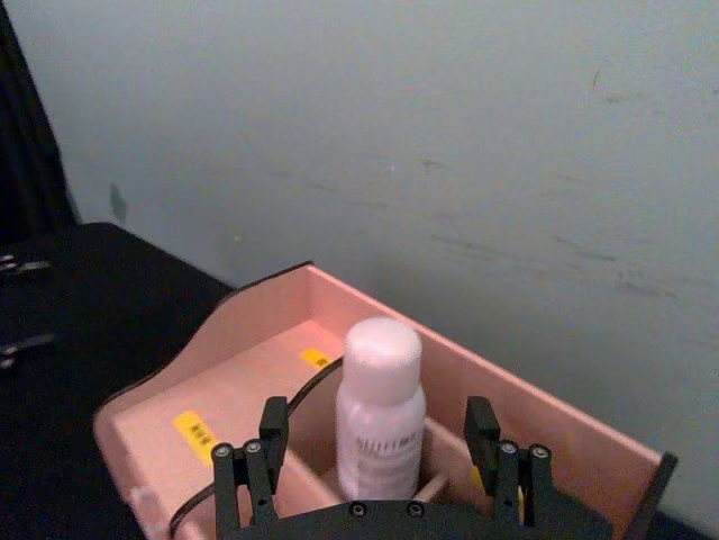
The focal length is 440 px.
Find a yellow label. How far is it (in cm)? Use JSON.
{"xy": [188, 422], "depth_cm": 29.4}
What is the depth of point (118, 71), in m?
0.593
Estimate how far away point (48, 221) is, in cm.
87.2
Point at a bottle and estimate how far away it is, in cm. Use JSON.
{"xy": [380, 396], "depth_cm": 19.3}
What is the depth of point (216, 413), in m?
0.301
